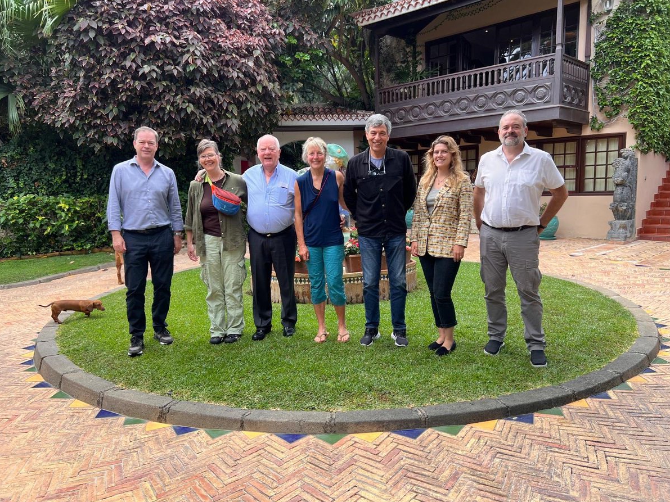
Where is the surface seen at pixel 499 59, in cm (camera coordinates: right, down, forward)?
(500, -582, 1434)

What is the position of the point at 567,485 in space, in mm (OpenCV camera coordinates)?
(1204, 1215, 2429)

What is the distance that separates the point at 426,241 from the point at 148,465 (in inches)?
103

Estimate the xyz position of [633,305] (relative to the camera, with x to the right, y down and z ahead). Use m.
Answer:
(3.70, 0.68, 5.84)

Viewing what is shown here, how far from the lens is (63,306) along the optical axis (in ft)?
18.6

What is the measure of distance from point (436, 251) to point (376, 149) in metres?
1.03

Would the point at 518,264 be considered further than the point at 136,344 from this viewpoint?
No

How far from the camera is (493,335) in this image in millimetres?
4184

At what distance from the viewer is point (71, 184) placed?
12970mm

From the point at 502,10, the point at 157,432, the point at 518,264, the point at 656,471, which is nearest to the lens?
the point at 656,471

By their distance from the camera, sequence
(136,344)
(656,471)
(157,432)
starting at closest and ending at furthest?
(656,471), (157,432), (136,344)

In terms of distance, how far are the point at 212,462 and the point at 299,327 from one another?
2437mm

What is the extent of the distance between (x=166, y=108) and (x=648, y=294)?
999 centimetres

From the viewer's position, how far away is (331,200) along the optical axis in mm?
4341

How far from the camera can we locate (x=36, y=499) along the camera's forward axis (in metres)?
2.46

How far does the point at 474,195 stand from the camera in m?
4.15

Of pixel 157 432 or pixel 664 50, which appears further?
pixel 664 50

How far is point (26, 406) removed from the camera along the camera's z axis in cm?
364

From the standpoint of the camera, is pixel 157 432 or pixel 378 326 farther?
pixel 378 326

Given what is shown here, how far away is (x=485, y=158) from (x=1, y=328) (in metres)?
6.14

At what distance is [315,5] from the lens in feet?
47.1

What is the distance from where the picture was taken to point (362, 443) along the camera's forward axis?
2.91 m

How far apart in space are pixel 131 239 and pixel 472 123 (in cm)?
1067
